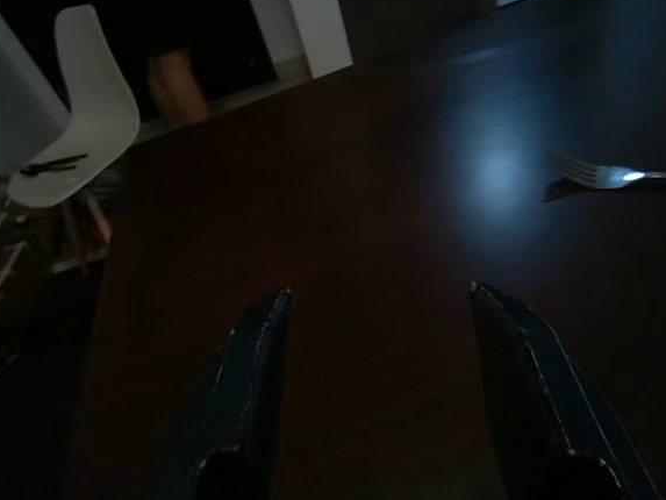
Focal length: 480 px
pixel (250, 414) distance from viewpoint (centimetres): 7.1
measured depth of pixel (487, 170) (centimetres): 33.9
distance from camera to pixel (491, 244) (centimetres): 28.6
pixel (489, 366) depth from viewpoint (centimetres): 9.6
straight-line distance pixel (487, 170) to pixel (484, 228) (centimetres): 6.2
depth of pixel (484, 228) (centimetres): 29.8
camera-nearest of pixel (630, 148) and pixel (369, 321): pixel (369, 321)
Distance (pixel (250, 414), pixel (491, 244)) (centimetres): 24.2
